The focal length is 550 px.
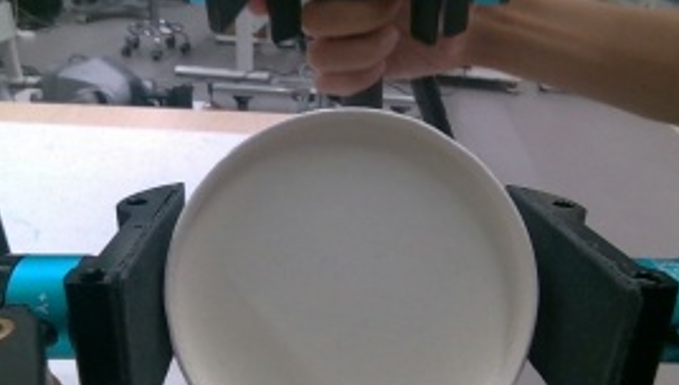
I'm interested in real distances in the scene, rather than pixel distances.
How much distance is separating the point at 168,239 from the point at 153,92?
2.056 meters

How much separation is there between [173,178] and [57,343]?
1.397ft

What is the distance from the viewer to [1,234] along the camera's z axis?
20.8 cm

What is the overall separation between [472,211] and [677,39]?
336mm

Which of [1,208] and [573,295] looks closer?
[573,295]

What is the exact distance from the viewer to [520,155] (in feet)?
7.076

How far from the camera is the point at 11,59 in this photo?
101.36 inches

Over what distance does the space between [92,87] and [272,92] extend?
0.872 metres

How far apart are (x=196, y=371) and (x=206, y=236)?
0.062 ft

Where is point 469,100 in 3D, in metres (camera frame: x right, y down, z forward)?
(0.618, -0.439, 2.721)

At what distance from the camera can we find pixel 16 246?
14.64 inches

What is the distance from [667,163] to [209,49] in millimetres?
2389

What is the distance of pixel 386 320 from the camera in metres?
0.077

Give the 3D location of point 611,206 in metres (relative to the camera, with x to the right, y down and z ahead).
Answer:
(0.872, 0.048, 1.843)

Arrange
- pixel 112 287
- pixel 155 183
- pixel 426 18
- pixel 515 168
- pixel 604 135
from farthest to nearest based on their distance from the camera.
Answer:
pixel 604 135
pixel 515 168
pixel 155 183
pixel 426 18
pixel 112 287

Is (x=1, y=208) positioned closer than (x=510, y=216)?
No

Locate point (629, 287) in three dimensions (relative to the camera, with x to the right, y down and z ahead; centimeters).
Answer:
(3.4, 1.1, 6.7)

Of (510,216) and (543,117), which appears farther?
(543,117)

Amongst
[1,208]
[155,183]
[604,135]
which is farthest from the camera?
[604,135]

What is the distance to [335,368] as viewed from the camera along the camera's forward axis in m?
0.076

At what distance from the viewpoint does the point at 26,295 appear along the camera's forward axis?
0.226ft

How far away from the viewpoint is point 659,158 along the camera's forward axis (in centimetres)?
223.3

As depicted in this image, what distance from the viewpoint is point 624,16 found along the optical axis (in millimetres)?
347
